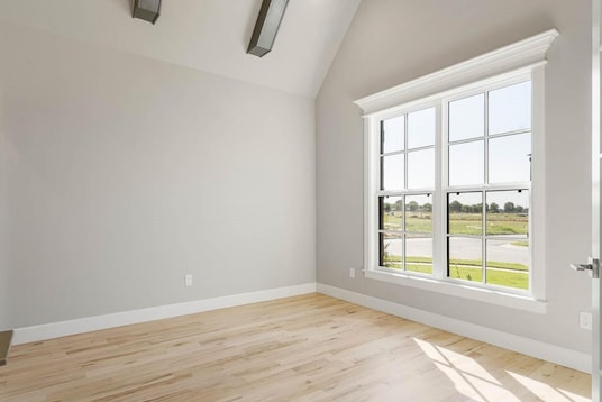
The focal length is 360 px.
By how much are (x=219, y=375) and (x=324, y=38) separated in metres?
3.81

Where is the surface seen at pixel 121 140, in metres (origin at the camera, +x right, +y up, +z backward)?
(-1.77, 0.59, -3.45)

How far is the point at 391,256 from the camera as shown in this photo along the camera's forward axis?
4083 mm

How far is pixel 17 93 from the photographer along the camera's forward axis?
2940 millimetres

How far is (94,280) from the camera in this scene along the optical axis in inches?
129

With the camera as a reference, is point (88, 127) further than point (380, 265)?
No

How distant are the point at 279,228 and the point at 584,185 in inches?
119

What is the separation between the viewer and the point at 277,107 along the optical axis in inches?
182

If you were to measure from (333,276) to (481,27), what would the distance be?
3077 millimetres

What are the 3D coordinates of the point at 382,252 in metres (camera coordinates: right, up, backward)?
(0.92, -0.59, -4.20)

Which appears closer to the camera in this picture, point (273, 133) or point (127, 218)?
point (127, 218)

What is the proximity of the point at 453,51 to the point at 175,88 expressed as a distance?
2.76 meters

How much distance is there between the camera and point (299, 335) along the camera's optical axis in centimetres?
324

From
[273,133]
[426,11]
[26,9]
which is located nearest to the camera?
[26,9]

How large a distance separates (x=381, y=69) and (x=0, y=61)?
3.59 meters

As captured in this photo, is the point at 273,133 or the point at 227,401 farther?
the point at 273,133

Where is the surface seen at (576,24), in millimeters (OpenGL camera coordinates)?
(1912, 1232, -2650)

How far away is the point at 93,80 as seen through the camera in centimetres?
331

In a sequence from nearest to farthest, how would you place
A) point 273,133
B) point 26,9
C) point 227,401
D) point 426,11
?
point 227,401 → point 26,9 → point 426,11 → point 273,133

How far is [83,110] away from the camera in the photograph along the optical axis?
325 centimetres

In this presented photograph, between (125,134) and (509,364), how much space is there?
3.81 m

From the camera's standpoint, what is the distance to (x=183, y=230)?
12.5 feet

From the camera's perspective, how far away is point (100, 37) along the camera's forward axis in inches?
131
